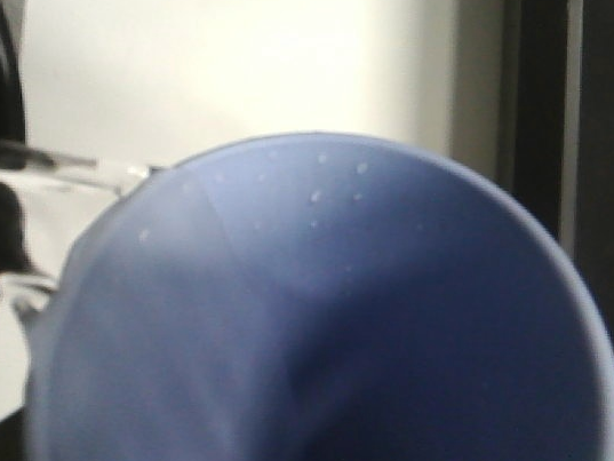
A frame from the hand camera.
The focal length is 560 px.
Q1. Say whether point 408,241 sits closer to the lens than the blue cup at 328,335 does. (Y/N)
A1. Y

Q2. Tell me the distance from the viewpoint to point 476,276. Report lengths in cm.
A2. About 10.3 cm

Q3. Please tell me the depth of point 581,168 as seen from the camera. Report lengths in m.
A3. About 0.263 m

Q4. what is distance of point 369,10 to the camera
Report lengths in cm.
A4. About 32.5 cm

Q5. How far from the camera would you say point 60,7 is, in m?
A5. About 0.350 m

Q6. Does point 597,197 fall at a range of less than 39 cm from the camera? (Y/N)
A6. Y

